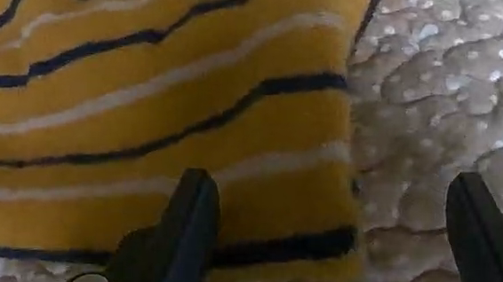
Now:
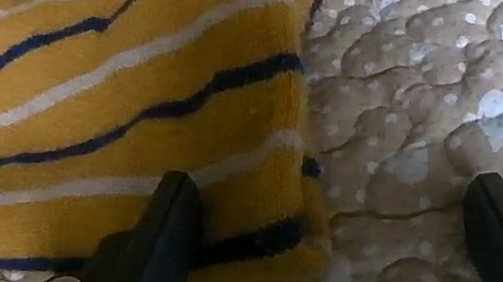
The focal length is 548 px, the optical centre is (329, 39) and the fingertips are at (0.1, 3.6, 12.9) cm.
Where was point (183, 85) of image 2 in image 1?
[237, 100]
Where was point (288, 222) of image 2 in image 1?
[332, 233]
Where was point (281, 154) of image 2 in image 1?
[328, 166]
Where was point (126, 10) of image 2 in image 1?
[182, 25]
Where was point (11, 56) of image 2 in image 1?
[63, 60]
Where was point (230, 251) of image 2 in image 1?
[261, 254]
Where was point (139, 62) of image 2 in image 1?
[195, 76]
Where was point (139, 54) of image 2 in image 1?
[195, 68]
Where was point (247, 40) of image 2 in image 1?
[296, 58]
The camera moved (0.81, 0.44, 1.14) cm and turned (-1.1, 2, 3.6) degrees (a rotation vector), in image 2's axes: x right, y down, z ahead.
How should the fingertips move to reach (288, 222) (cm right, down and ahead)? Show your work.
In image 1: (332, 233)
Lens distortion: small
With the camera's turn undone = (332, 233) rotated by (1.1, -2, -3.6) degrees = (325, 221)
Parallax in x = 325 - 288 = 37 px
Pixels from centre = 325 - 329 = -4 px
Depth = (focal length × move right - pixels from centre × move ahead) / parallax = (548 × 0.81 - (-4) × 1.14) / 37 = (443.88 - (-4.56)) / 37 = 448.44 / 37 = 12.1 cm
Right of the camera ≈ -0.9 cm
Down from the camera ≈ 4.2 cm
Offset = (right, down, depth) - fingertips = (-0.9, 4.2, 12.1) - (0.1, 3.6, 12.9) = (-1.0, 0.6, -0.8) cm
Between the fingers? yes
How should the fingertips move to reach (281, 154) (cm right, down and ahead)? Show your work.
In image 1: (328, 166)
Lens distortion: small
With the camera's turn undone = (328, 166) rotated by (1.1, -2, -3.6) degrees = (317, 155)
Parallax in x = 317 - 281 = 36 px
Pixels from centre = 317 - 329 = -12 px
Depth = (focal length × move right - pixels from centre × move ahead) / parallax = (548 × 0.81 - (-12) × 1.14) / 36 = (443.88 - (-13.68)) / 36 = 457.56 / 36 = 12.7 cm
Right of the camera = (x - centre x) × depth / focal length = (281 - 329) × 12.7 / 548 = -1.1 cm
Down from the camera = (y - centre y) × depth / focal length = (154 - 39) × 12.7 / 548 = 2.7 cm
Offset = (right, down, depth) - fingertips = (-1.1, 2.7, 12.7) - (0.1, 3.6, 12.9) = (-1.2, -0.9, -0.2) cm
Between the fingers? yes
